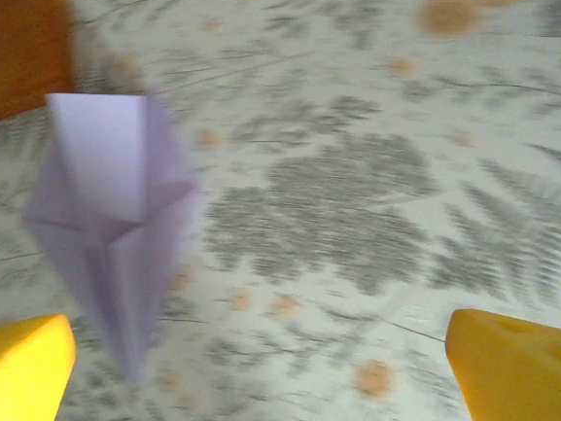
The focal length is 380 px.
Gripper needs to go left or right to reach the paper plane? left
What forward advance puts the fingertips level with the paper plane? 17.1 cm
